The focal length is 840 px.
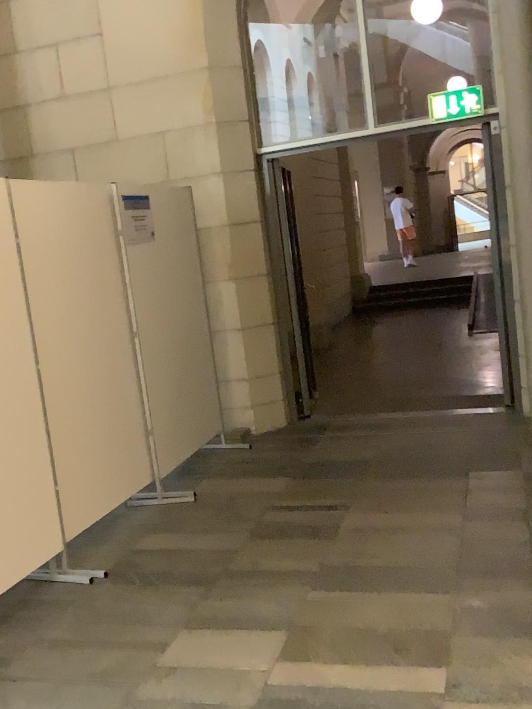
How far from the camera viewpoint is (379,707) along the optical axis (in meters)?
2.66

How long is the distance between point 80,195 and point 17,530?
70.7 inches

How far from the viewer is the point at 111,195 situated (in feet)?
15.5

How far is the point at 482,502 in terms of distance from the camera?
174 inches

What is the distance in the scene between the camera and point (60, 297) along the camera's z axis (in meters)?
4.19

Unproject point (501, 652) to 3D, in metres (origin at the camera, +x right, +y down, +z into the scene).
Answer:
(0.81, 1.02, 2.93)

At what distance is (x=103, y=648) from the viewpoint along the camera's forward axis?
3.25m

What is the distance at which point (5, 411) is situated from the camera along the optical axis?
3683mm

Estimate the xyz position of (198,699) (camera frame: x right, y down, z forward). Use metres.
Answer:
(-0.23, 1.16, 2.81)

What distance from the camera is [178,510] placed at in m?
4.84

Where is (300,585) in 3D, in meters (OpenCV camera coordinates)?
(0.15, 1.00, 3.65)

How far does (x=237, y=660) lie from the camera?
305 cm

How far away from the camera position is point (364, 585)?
3582 mm

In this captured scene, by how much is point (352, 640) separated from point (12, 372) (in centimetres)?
187
